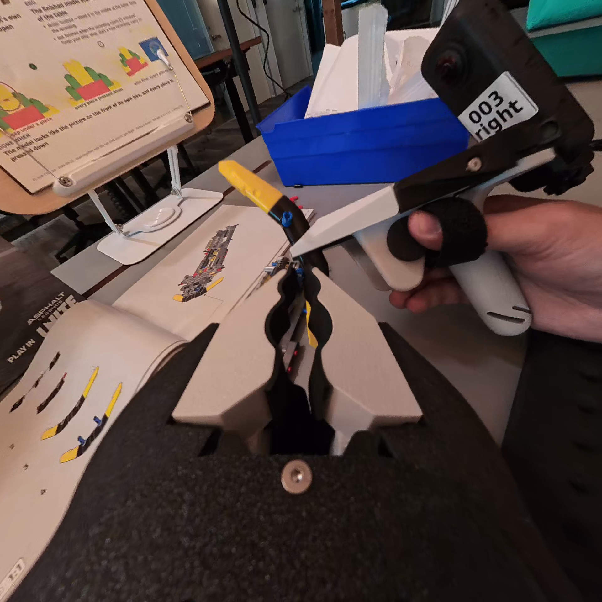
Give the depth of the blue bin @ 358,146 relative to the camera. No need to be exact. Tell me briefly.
The depth is 36 cm.
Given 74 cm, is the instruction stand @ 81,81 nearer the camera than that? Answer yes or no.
Yes.
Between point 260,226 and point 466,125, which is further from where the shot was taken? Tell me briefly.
That would be point 260,226.
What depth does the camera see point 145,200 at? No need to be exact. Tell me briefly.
About 201 cm.
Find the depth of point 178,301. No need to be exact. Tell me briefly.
About 32 cm.
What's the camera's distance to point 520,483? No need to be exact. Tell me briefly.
I'd estimate 13 cm.
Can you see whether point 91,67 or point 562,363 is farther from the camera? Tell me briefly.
Point 91,67 lies farther out.
